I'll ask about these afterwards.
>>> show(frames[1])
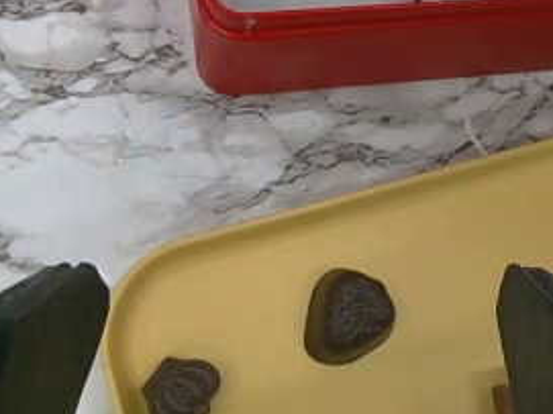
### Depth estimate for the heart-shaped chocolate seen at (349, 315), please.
26.5 centimetres

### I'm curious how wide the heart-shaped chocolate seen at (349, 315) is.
3.0 centimetres

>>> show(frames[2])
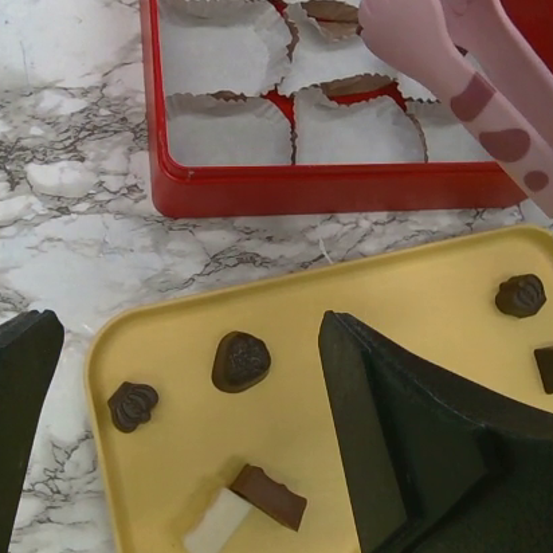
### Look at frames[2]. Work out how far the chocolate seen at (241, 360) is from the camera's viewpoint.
27.4 centimetres

